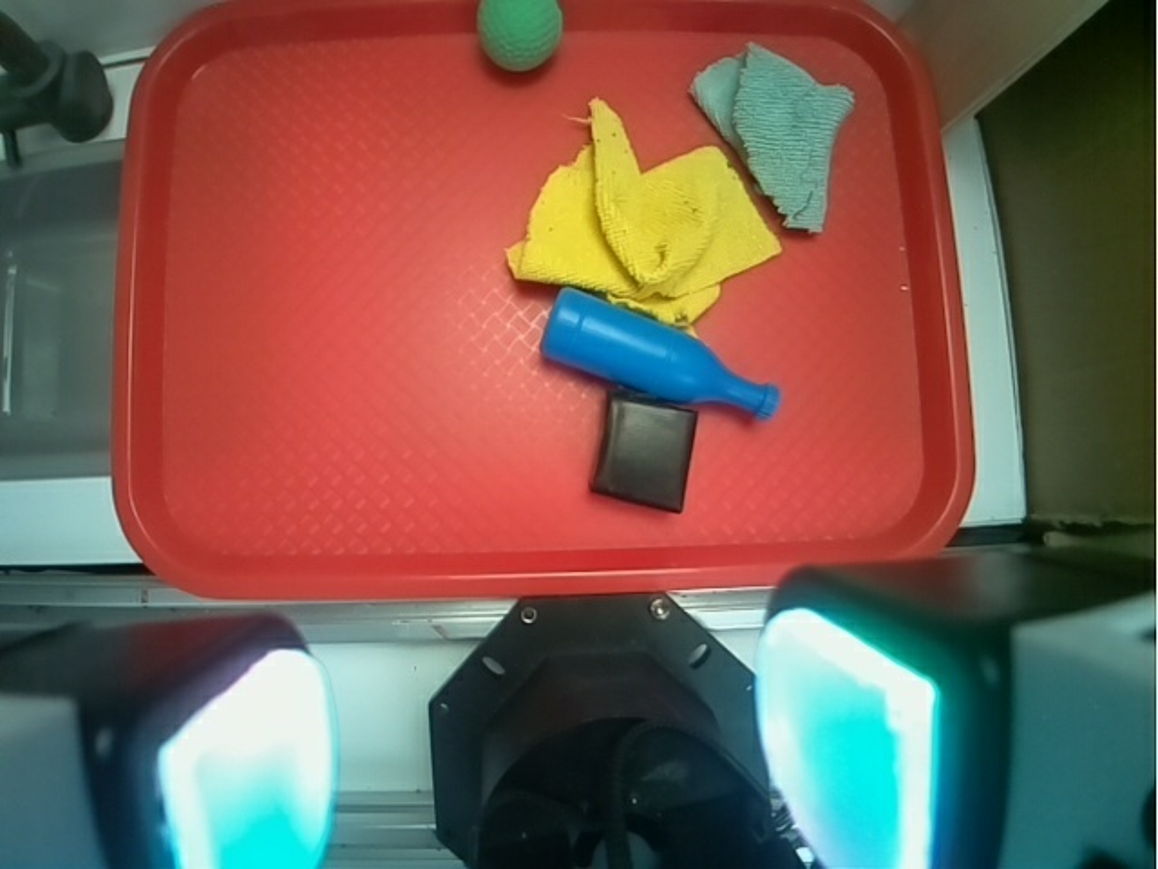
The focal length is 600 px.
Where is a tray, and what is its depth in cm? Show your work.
Position in the image: (360, 361)
Opposite edges: (118, 300), (959, 300)
Span in pixels = 959 - 118 = 841 px
Physical span ≈ 41.1 cm
Depth = focal length × physical span / span in pixels = 600 × 41.1 / 841 = 29.3 cm
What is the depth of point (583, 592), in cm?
27.4
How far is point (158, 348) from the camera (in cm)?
28.6
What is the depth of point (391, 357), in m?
0.29
